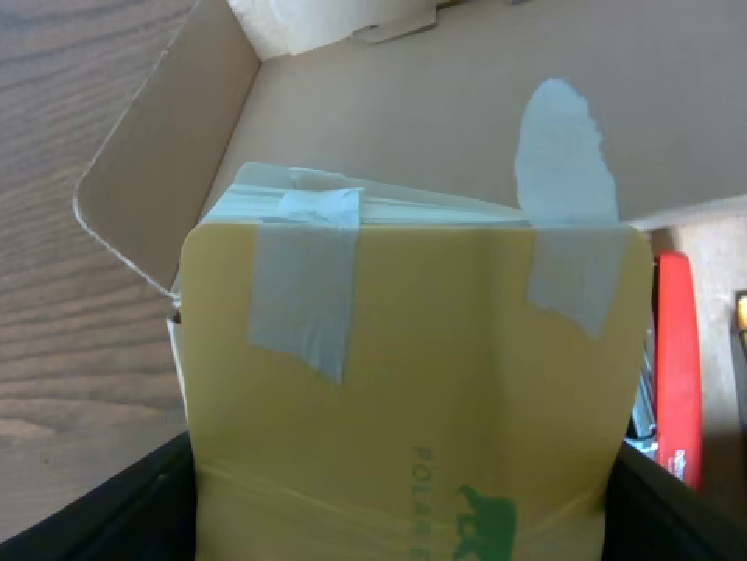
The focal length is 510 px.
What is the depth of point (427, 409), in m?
0.074
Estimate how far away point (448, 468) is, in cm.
7.5
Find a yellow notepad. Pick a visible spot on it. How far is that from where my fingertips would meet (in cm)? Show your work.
Where the fingertips would meet: at (388, 461), depth ≈ 9.5 cm
Yellow notepad: at (438, 458), depth ≈ 7.5 cm
Ahead = object depth - fingertip depth = 7.5 - 9.5 = -2.0 cm
Right of the fingertips ≈ 0.8 cm
Down from the fingertips ≈ -0.7 cm
Distance = √(ahead² + right² + down²) = √((-2.0)² + 0.8² + (-0.7)²) = 2.3 cm
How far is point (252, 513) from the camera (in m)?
0.081
